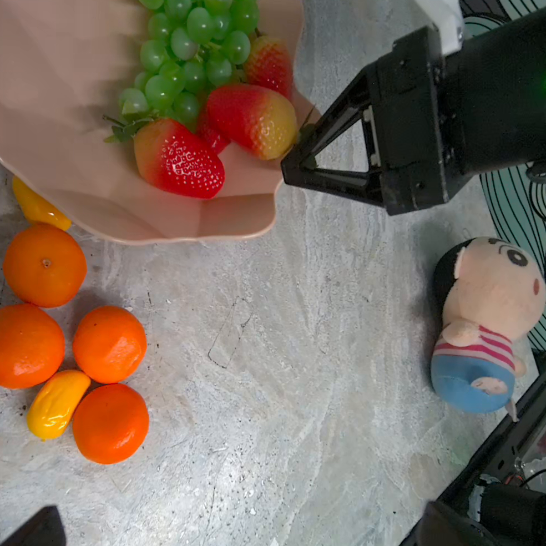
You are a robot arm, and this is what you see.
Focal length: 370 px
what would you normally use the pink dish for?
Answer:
it's normally used for holding or serving food like fruit.
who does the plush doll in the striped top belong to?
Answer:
i can't tell who owns the doll from the photo.
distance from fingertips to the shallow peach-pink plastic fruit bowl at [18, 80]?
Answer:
9.8 inches
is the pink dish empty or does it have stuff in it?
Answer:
it has stuff in it
